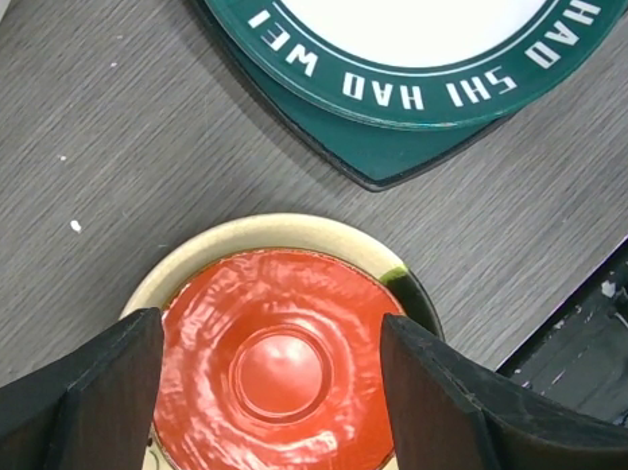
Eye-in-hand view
Which way is the teal-rimmed white plate at (419, 27) from the fingertips, left or right, and how far? [centimetres] Reply in plain English.

The sideways correction needed to align the end effector with the teal-rimmed white plate at (419, 27) is 6.3 centimetres right.

tcp to the teal-rimmed white plate at (419, 27) along the approach axis, how far
[centimetres] Reply in plain English.

Along where the gripper points, the separation between its tips and the teal-rimmed white plate at (419, 27) is 14.7 centimetres.

